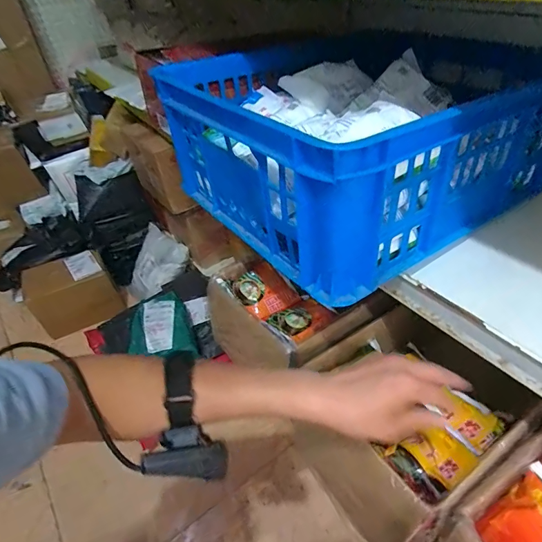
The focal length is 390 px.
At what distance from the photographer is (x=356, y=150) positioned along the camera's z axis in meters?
0.317

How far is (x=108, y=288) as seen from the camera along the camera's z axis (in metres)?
1.209

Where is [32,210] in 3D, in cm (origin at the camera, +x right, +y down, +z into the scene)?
(-76.4, -19.0, 133.5)

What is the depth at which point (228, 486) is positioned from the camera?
810mm

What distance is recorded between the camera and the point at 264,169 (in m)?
0.420

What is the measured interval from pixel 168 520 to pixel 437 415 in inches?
26.09

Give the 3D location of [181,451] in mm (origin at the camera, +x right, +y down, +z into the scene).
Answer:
(-78, 160, 343)

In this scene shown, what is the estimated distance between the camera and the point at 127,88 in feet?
3.262

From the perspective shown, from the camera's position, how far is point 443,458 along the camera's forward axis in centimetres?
46.8

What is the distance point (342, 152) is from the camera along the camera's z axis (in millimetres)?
315

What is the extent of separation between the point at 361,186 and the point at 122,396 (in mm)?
288

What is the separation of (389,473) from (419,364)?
15.2 cm

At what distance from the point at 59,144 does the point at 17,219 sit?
355mm

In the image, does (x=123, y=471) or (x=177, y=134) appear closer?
(x=177, y=134)

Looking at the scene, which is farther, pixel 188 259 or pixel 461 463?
pixel 188 259

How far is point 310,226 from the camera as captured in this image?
41.8 centimetres

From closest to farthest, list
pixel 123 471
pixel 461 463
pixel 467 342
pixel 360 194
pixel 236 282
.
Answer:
pixel 360 194 → pixel 467 342 → pixel 461 463 → pixel 236 282 → pixel 123 471

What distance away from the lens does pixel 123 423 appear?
0.345 metres

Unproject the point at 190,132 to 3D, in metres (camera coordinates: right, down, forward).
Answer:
(-0.111, -0.193, 0.567)

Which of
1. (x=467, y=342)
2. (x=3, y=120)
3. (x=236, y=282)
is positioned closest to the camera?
(x=467, y=342)

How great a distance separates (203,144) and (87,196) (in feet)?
2.733

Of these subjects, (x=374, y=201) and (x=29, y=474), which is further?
(x=29, y=474)

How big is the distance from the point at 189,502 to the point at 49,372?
629mm
